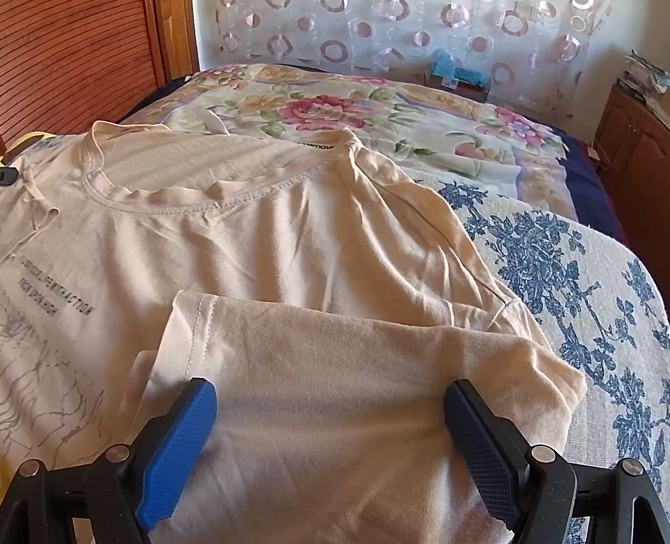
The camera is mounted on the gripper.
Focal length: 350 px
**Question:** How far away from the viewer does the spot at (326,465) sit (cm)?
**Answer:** 9.8

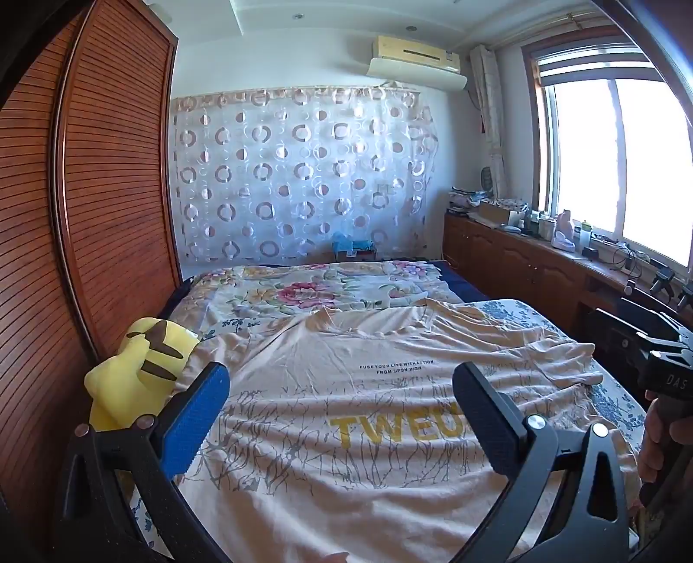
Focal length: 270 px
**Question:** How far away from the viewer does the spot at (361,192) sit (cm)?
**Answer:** 199.4

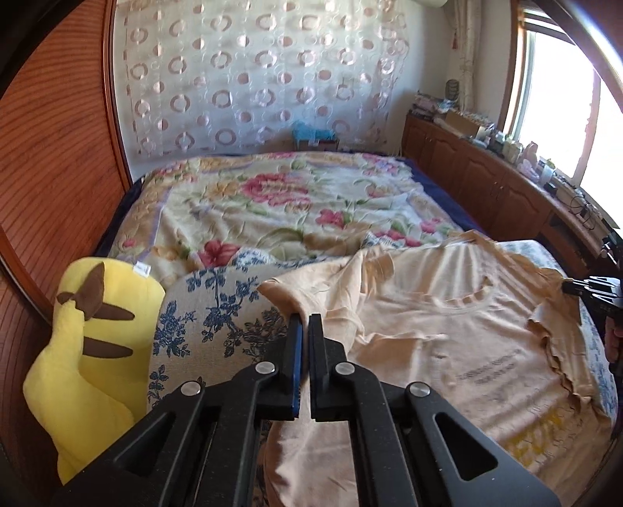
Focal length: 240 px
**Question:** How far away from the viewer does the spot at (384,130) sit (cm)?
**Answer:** 173.4

